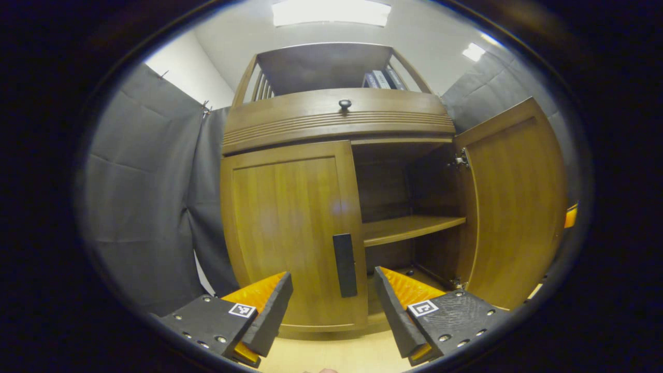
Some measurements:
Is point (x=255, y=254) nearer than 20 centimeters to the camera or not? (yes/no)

No.

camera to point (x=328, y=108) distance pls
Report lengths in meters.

0.318 meters.

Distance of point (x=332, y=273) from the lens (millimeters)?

275 millimeters.

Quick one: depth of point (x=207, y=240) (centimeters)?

79.2 centimeters.

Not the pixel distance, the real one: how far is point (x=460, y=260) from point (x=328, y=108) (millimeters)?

569 millimeters.

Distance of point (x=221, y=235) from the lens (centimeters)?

81.8 centimeters.

